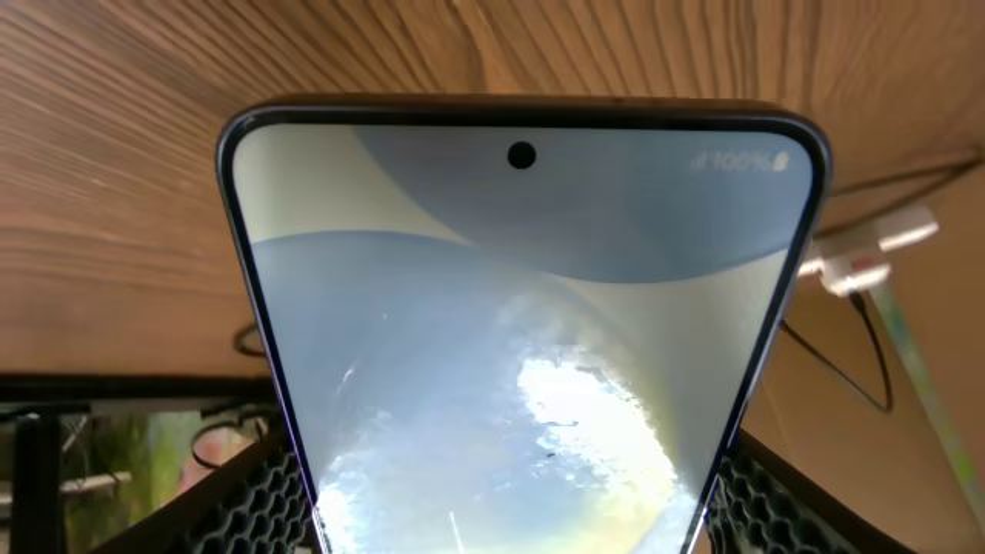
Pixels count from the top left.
**gap between jaw tips and the phone at [520, 256] (centimetres)? Tell me briefly.**
Approximately 4.5 centimetres.

